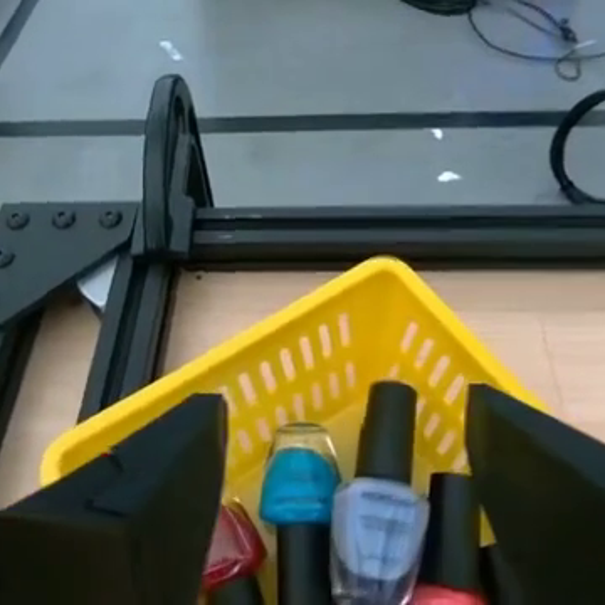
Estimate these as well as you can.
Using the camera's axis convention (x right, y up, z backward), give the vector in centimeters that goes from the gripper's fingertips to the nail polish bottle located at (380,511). [1.3, -3.5, -3.5]
